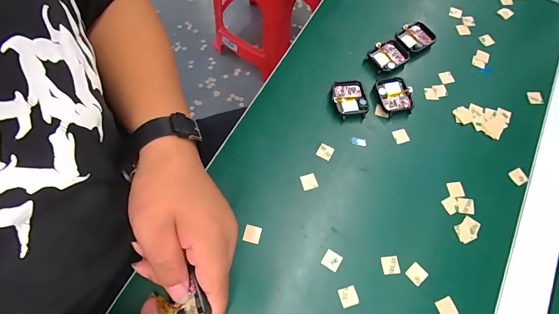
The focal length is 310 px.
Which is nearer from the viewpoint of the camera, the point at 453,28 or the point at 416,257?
the point at 416,257

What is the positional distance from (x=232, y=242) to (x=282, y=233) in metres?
0.07

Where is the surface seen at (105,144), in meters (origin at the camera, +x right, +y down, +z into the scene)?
(-0.143, -0.010, 0.259)

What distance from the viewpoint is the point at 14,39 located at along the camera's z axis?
182mm

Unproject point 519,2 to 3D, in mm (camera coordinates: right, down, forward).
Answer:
(326, -210, 428)

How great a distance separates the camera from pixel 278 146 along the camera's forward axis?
1.116 ft

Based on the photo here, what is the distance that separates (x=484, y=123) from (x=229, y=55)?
1.04 meters

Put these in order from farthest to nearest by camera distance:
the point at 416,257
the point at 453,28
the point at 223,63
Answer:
the point at 223,63
the point at 453,28
the point at 416,257

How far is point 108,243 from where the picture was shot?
26.1 cm

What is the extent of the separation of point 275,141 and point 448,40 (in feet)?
0.87

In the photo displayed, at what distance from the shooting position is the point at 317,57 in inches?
15.17

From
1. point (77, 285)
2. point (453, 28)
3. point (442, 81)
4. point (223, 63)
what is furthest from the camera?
point (223, 63)

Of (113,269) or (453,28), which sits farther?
(453,28)

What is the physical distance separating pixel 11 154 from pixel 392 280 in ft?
1.00

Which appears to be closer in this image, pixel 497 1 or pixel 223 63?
pixel 497 1

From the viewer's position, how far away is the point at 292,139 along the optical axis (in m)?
0.34

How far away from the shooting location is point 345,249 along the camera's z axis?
0.30m

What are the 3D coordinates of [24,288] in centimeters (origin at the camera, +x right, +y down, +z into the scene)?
(-17.7, 9.1, 21.9)

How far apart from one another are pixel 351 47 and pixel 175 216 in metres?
0.29

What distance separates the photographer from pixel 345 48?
391 mm

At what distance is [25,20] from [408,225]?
1.111 ft

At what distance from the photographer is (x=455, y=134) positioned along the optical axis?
345mm

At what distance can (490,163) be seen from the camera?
13.22 inches
